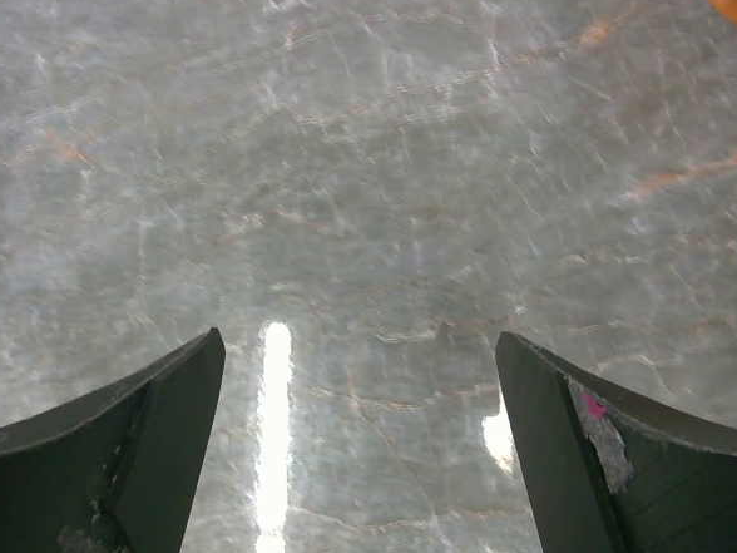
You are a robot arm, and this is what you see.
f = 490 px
Operator: Compute the depth of the spot at pixel <433, 252> in camera coordinates.
Robot: ~0.299 m.
Operator: Which would the camera see as farther away: the spot at pixel <588, 463> or the spot at pixel <489, 171>?
Robot: The spot at pixel <489, 171>.
Operator: How far does the spot at pixel <465, 418> lie from the point of view of this shot?
Robot: ~0.285 m.
Operator: In this picture, how far from the camera is the spot at pixel <60, 386>?
Robot: ~0.328 m.
